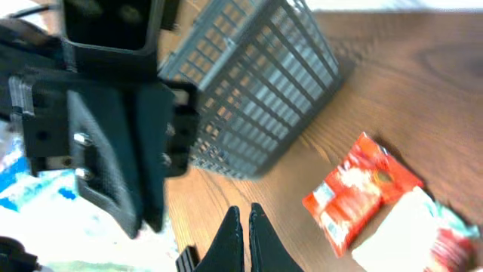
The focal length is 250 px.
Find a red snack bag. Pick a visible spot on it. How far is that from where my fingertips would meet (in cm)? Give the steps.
Where the fingertips would meet: at (238, 224), depth ≈ 9.5 cm
Red snack bag: at (367, 182), depth ≈ 37.0 cm
Ahead = object depth − fingertip depth = 37.0 − 9.5 = 27.5 cm
Right of the fingertips ≈ 19.6 cm
Down from the fingertips ≈ 3.7 cm
Distance = √(ahead² + right² + down²) = √(27.5² + 19.6² + 3.7²) = 34.0 cm
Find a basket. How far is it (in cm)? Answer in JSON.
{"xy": [255, 57], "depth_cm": 40.0}
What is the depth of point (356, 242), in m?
0.371
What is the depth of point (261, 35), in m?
0.382
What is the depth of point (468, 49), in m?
0.384
